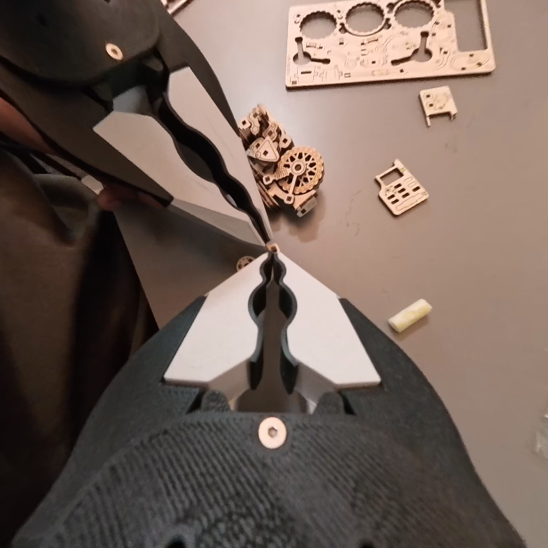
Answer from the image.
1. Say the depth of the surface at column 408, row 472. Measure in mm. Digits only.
44
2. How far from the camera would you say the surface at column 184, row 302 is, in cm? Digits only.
17.3
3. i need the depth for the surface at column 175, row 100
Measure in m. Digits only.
0.117
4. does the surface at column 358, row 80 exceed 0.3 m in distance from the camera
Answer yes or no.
no
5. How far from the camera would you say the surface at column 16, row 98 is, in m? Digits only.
0.085
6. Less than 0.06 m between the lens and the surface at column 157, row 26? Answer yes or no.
no
